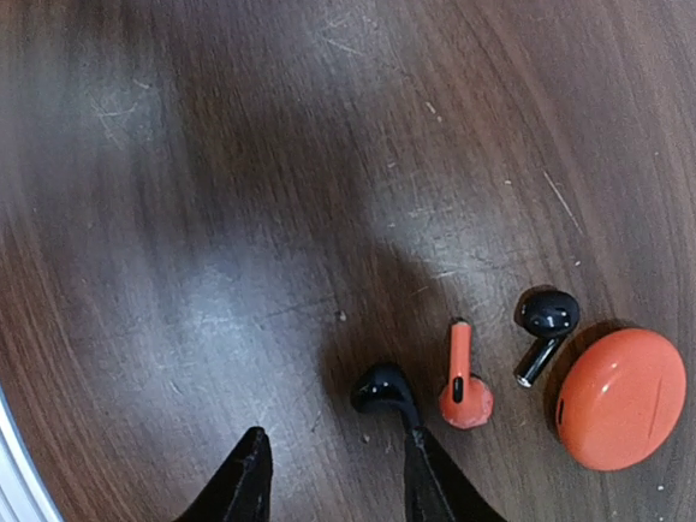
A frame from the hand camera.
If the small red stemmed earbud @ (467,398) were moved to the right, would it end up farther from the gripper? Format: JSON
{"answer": true}
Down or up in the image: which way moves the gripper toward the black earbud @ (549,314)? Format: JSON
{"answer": "up"}
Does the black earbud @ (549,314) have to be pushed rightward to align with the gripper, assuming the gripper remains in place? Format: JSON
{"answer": false}
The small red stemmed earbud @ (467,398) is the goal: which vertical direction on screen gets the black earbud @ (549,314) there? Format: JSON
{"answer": "down"}
